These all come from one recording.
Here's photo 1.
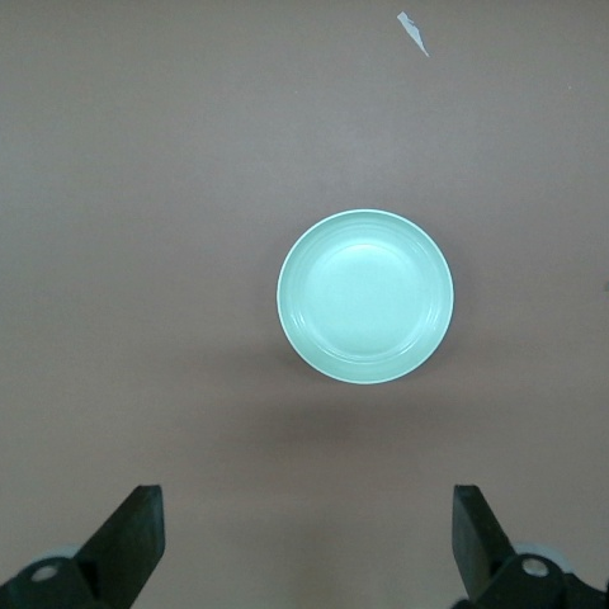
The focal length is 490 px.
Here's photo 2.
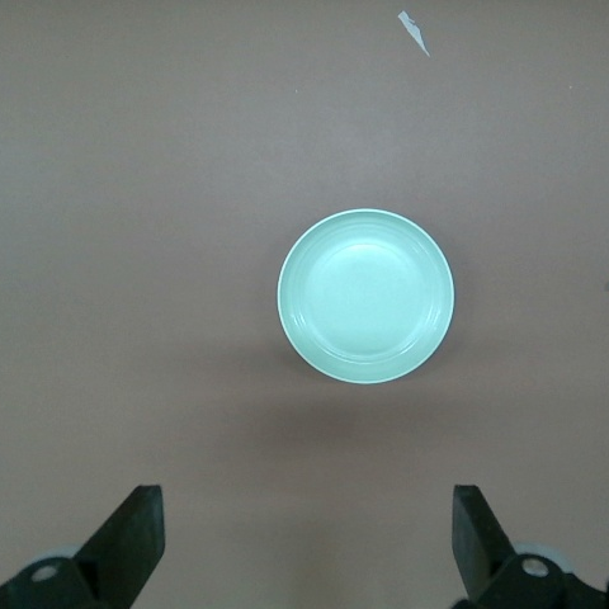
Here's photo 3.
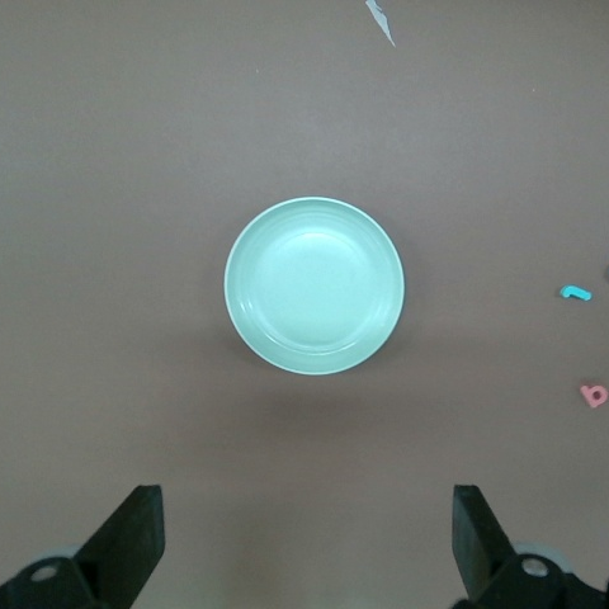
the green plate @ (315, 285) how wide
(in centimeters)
19.9 cm
